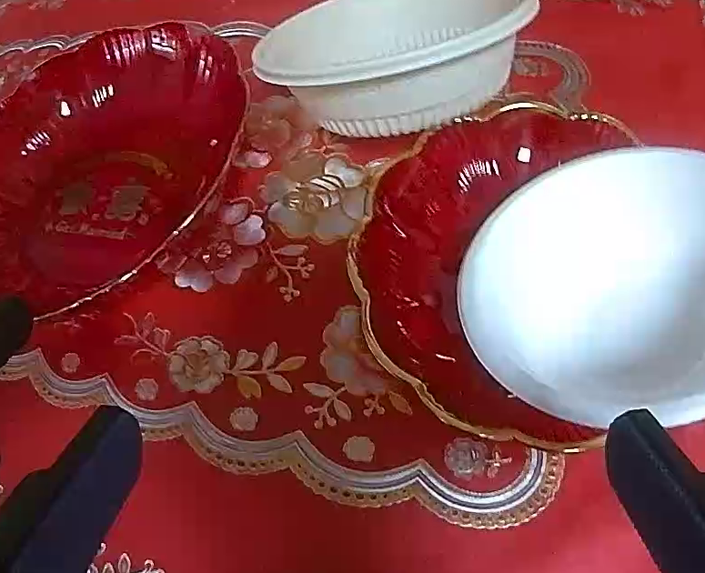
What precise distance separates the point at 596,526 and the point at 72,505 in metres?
0.185

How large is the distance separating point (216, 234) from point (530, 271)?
15.6 cm

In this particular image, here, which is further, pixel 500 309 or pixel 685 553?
pixel 500 309

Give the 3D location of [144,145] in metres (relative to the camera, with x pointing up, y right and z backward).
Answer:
(0.085, -0.128, -0.317)

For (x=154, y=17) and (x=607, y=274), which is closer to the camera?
(x=607, y=274)

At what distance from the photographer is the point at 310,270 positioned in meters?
0.261

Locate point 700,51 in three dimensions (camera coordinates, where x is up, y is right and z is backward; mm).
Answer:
(151, 228, -291)

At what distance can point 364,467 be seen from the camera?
0.216 meters

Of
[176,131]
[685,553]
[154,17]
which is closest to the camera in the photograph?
[685,553]

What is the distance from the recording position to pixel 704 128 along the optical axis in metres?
0.263

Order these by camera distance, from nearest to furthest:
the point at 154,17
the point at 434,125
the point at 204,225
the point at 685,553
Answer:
the point at 685,553 → the point at 434,125 → the point at 204,225 → the point at 154,17

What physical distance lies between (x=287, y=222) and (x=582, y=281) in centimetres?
14.3

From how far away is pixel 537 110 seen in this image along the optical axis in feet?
0.828

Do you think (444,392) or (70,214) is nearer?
(444,392)

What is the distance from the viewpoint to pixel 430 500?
20.6 cm

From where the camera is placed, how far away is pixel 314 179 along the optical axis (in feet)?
0.934

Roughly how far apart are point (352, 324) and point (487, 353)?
0.260 ft

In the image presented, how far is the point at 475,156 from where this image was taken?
9.85 inches

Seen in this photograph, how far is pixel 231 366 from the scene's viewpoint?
245mm

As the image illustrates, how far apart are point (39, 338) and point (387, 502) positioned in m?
0.199

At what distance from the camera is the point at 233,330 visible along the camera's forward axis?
9.96 inches

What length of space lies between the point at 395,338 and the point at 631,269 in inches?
4.14

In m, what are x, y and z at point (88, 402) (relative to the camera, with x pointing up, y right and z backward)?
(-0.058, -0.128, -0.247)
